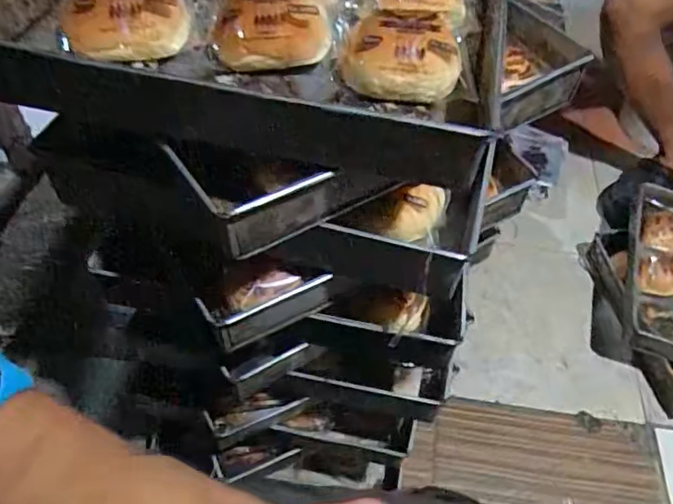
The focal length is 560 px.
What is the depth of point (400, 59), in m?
0.45
